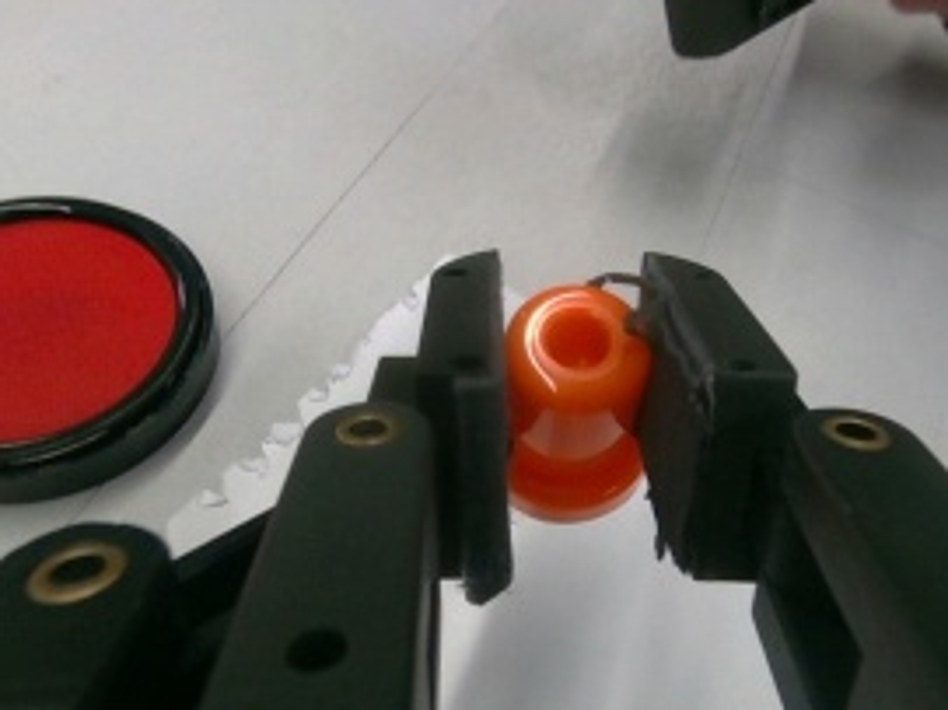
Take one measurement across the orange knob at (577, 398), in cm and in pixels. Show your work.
True size ≈ 3.1 cm
Opposite edges: (577, 288), (577, 519)
Size in pixels = 519 − 288 = 231 px
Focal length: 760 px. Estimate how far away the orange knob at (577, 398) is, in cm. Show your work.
Distance = focal length × true size ÷ size in pixels = 760 × 3.1 ÷ 231 = 10.2 cm
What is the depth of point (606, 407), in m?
0.098
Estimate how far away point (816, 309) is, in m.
0.206
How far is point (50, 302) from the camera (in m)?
0.153
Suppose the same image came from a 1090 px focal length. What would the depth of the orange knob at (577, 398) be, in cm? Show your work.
Distance = focal length × true size ÷ size in pixels = 1090 × 3.1 ÷ 231 = 14.6 cm
